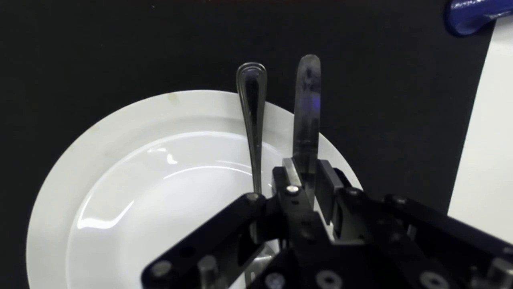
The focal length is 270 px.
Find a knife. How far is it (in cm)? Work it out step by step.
Position in the image: (308, 108)
Endpoints: (293, 128), (319, 130)
Apparent span = sqrt((319 - 293)**2 + (130 - 128)**2) = 26 px
Actual span ~ 1.5 cm
Distance from the camera = focal length * actual span / apparent span = 270 * 1.5 / 26 = 15.6 cm
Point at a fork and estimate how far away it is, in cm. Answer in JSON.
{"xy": [252, 96], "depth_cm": 17.7}
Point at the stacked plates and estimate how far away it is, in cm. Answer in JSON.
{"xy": [52, 210], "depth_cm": 18.5}
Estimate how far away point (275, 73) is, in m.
0.196
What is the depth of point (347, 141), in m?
0.205
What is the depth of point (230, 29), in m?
0.191
